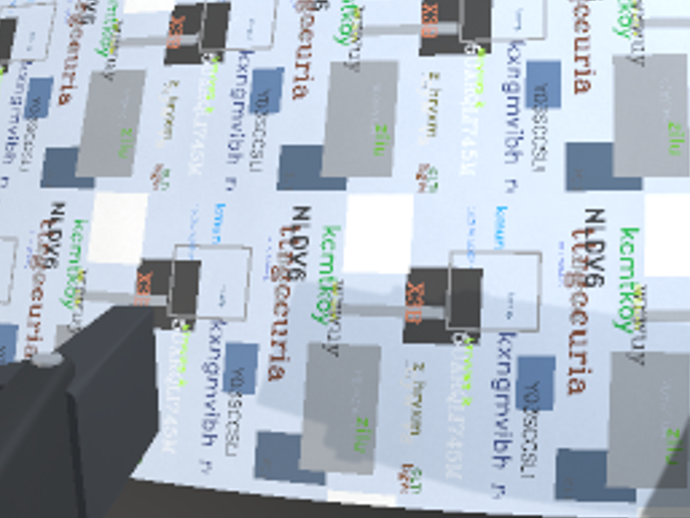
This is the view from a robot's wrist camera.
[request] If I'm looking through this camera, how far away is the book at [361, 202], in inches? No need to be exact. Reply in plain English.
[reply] The camera is separated from the book at [361, 202] by 8 in.
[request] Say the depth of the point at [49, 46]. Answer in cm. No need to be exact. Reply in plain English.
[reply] The point at [49, 46] sits 23 cm from the camera.
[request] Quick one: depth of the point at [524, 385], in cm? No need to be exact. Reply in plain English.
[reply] The range from the camera to the point at [524, 385] is 18 cm.
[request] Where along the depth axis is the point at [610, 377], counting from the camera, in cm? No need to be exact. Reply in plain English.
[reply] The depth of the point at [610, 377] is 18 cm.
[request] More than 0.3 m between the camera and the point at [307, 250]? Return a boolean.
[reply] false
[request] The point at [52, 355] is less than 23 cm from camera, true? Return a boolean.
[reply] true
